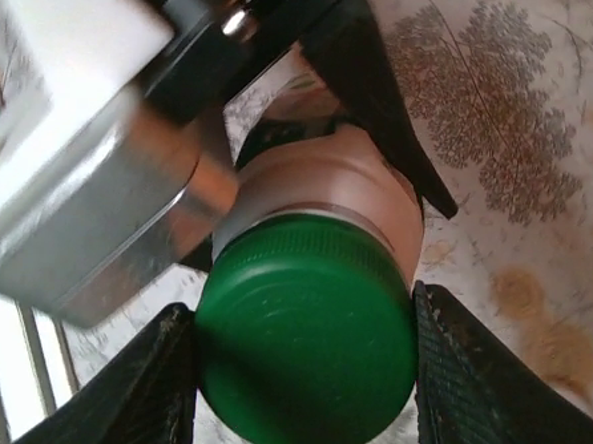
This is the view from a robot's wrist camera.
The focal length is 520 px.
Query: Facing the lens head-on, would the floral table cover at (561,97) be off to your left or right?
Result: left
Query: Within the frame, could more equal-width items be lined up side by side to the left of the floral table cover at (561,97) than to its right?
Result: yes
